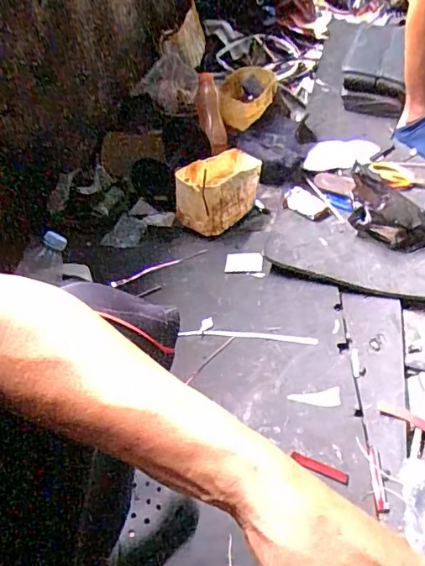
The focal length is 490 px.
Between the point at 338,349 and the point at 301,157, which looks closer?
the point at 338,349

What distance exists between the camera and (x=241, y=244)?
98.9cm

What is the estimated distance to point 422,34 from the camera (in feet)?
3.668

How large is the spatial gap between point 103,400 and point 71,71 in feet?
3.019

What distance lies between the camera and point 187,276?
0.937 m

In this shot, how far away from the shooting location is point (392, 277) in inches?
35.60

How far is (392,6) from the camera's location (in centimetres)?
172.6

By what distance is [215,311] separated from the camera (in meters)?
0.862

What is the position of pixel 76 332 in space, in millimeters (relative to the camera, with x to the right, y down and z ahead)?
(-80, 30, 295)

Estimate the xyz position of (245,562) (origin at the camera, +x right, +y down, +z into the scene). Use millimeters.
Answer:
(40, 341, 574)

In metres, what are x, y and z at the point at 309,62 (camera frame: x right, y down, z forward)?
(0.302, -0.677, 1.546)

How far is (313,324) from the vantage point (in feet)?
2.704

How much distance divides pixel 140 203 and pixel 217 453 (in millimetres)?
890

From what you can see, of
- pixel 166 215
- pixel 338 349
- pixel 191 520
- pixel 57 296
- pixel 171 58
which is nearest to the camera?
pixel 57 296

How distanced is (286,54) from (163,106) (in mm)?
517

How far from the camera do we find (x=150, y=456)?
25.9 centimetres

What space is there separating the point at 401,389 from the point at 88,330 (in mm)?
569

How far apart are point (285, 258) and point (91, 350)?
2.266ft

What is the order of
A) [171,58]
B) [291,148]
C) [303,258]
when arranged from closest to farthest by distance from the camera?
1. [303,258]
2. [291,148]
3. [171,58]

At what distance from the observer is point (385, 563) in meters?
0.201

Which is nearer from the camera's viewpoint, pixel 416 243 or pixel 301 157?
pixel 416 243

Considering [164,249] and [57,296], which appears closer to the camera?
[57,296]

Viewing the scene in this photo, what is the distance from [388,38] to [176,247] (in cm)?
93.4
